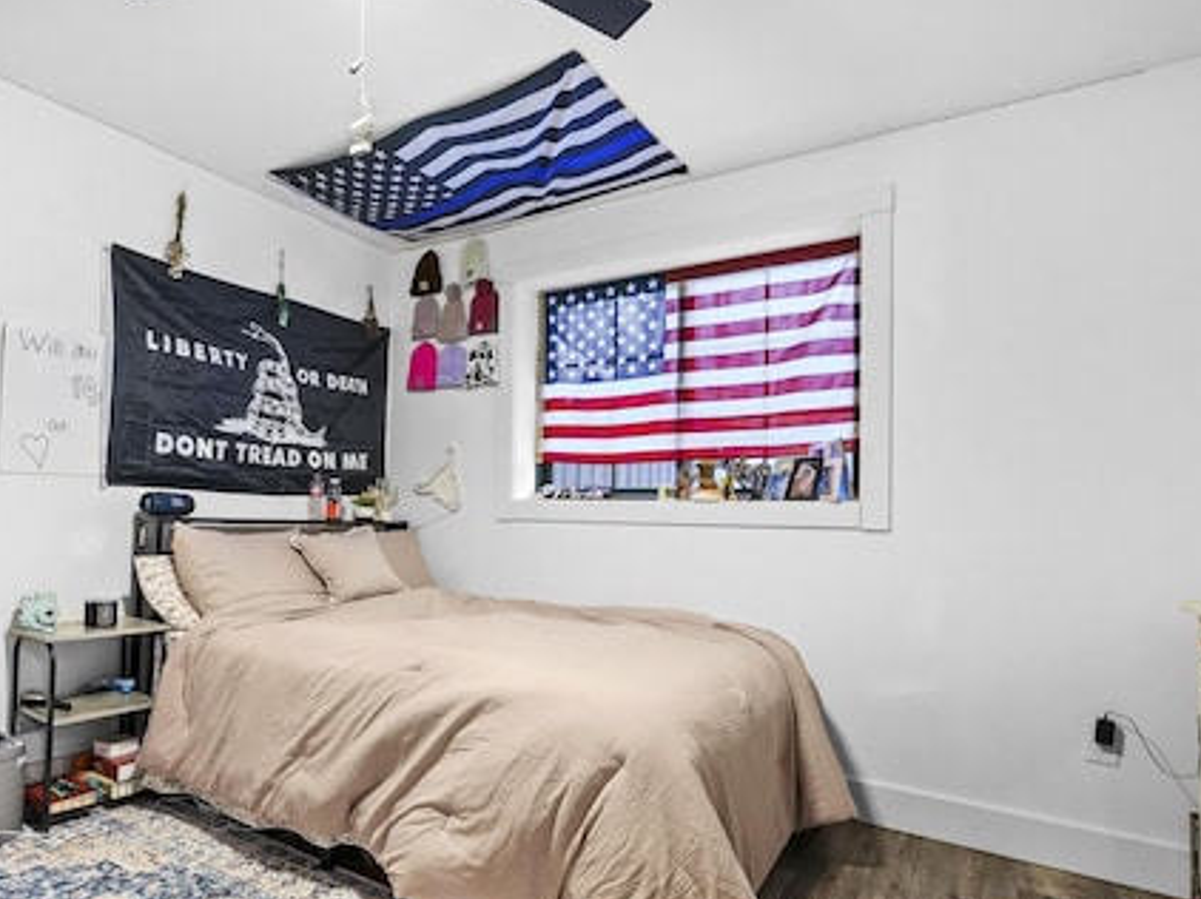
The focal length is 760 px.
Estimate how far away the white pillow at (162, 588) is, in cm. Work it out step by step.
Opposite edges: (145, 555), (182, 631)
True span ~ 31.4 cm
Apparent span = sqrt((182 - 145)**2 + (631 - 555)**2) = 85 px
Distance = focal length * true span / apparent span = 760 * 31.4 / 85 = 280.8 cm
